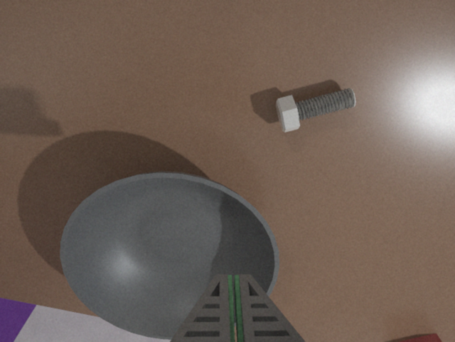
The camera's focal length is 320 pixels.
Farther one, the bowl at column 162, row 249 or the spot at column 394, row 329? the spot at column 394, row 329
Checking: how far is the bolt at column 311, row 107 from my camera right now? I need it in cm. ~18.6 centimeters
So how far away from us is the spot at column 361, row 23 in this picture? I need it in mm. ~179 millimeters
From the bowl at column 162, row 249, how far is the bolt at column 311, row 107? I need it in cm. ~14.9 centimeters
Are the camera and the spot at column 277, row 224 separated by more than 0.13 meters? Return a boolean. true
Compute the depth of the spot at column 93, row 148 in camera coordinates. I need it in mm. ~210 millimeters
